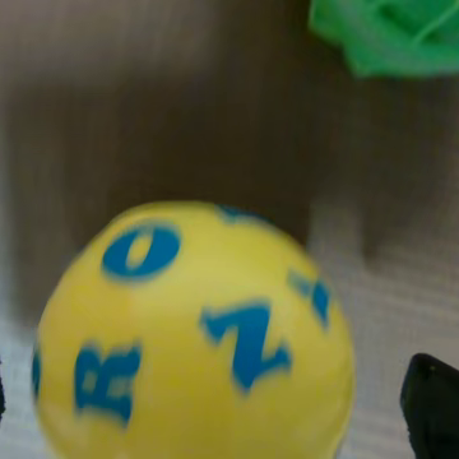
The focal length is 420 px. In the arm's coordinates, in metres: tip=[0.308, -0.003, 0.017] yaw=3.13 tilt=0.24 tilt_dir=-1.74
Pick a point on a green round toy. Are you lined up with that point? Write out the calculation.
Green round toy: at (402, 37)
Where the gripper would land: (190, 321)
Gap right in the picture: about 0.042 m
Gap up in the picture: about 0.073 m
Picture right, in the arm's axes = (cos(yaw), sin(yaw)) = (cos(3.13), sin(3.13)) = (-1.000, 0.012)
Picture up, in the arm's axes = (-sin(yaw), cos(yaw)) = (-0.012, -1.000)
Move = gap right * picture right + gap up * picture up = 0.042 * (-1.000, 0.012) + 0.073 * (-0.012, -1.000) = (-0.043, -0.072) m
New position = tip + move = (0.308, -0.003) + (-0.043, -0.072) = (0.265, -0.075) m
Length of the move = sqrt((-0.043)^2 + (-0.072)^2) = 0.084 m
Lined up (within 0.02 m)? 0.084 >= 0.02, so no
